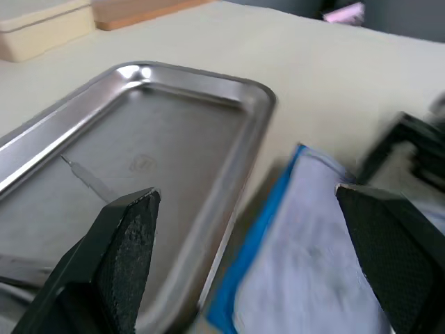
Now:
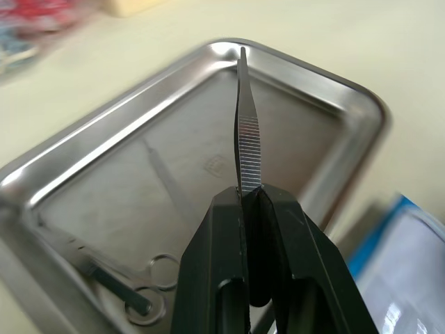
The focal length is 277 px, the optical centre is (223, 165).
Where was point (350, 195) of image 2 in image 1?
[258, 157]
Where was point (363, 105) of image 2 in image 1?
[254, 93]
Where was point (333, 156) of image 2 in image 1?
[240, 135]
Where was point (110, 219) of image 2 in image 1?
[41, 230]
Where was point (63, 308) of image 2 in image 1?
out of view
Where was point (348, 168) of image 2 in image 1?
[253, 140]
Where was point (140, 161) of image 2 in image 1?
[63, 175]
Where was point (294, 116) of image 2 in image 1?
[201, 113]
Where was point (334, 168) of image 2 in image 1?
[243, 143]
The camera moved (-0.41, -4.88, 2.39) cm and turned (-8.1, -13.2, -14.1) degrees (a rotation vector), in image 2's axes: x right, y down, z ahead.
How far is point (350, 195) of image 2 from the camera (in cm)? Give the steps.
Match in image 1: (258, 157)
Lens distortion: small
Corrected for the turn = (258, 157) rotated by (8.1, 13.2, 14.1) degrees = (332, 134)
Parallax in y = 134 - 195 = -61 px
Pixels from centre = 134 - 165 = -31 px
Depth = (focal length × move down - pixels from centre × move ahead) / parallax = (277 × (-4.88) - (-31) × 2.39) / (-61) = (-1351.76 - (-74.09)) / (-61) = -1277.67 / (-61) = 20.9 cm
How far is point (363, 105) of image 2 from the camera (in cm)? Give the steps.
Match in image 1: (254, 93)
Lens distortion: small
Corrected for the turn = (254, 93) rotated by (8.1, 13.2, 14.1) degrees = (348, 63)
Parallax in y = 63 - 105 = -42 px
Pixels from centre = 63 - 165 = -102 px
Depth = (focal length × move down - pixels from centre × move ahead) / parallax = (277 × (-4.88) - (-102) × 2.39) / (-42) = (-1351.76 - (-243.78)) / (-42) = -1107.98 / (-42) = 26.4 cm
